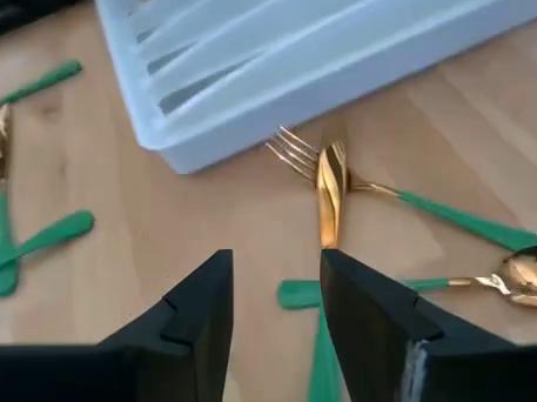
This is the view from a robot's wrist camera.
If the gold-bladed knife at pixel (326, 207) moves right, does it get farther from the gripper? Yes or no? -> yes
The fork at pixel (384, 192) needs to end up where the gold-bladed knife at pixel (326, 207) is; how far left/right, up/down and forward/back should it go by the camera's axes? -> left by 3.9 centimeters; down by 1.0 centimeters; forward by 0.0 centimeters
